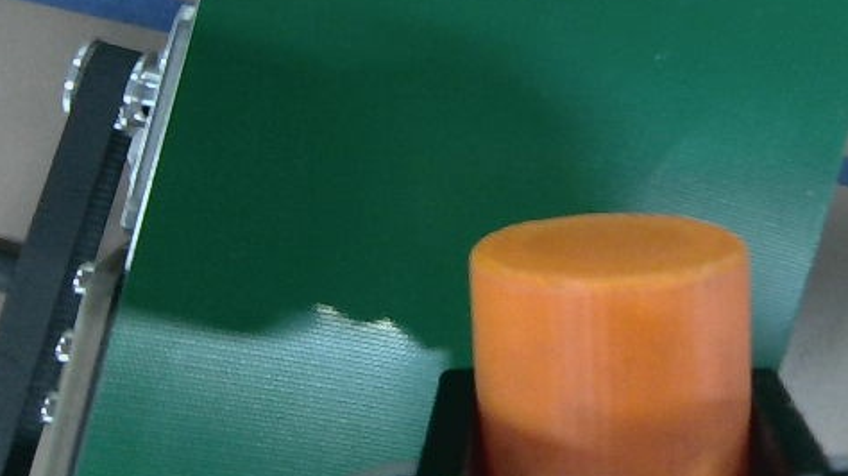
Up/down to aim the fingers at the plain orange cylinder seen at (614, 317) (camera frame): up
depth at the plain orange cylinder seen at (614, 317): 0.114 meters
